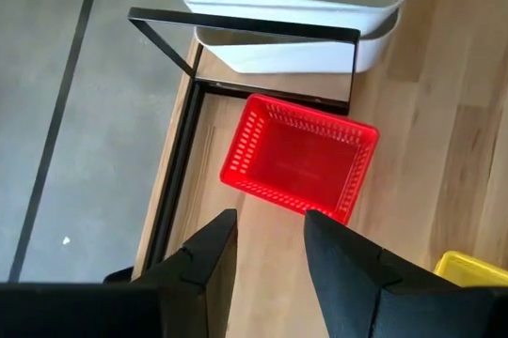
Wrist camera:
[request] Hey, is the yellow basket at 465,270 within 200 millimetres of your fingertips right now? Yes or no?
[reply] no
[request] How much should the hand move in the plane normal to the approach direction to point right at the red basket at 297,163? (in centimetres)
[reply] right: 5.2; down: 6.8
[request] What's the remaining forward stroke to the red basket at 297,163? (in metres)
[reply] 0.275
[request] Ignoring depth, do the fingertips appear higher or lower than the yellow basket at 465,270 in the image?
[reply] higher
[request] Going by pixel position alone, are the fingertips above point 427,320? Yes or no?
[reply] yes
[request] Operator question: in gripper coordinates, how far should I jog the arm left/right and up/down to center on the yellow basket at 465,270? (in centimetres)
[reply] right: 22.1; down: 15.5
